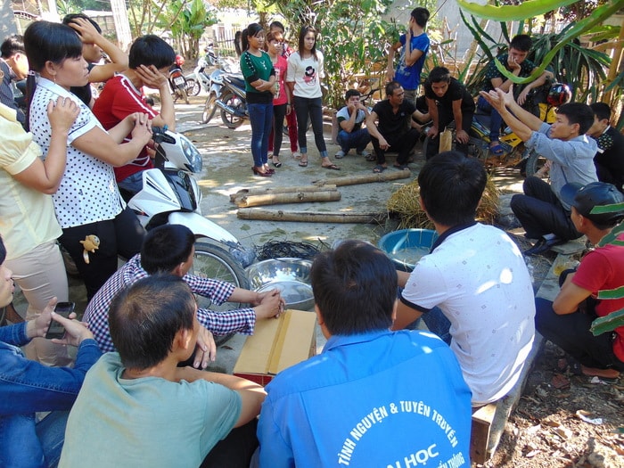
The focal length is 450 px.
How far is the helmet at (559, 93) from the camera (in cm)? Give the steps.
Edge pixels: (547, 96), (571, 96)
Real size ≈ 28.5 cm
Apparent size = 571 - 547 = 24 px
Distance from the camera = focal length * real size / apparent size = 450 * 28.5 / 24 = 534.4 cm
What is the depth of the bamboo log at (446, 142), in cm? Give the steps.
Edge pixels: (446, 129), (445, 151)
Real size ≈ 23.8 cm
Apparent size = sqrt((446 - 445)^2 + (151 - 129)^2) = 22 px
Distance from the camera = focal length * real size / apparent size = 450 * 23.8 / 22 = 486.8 cm
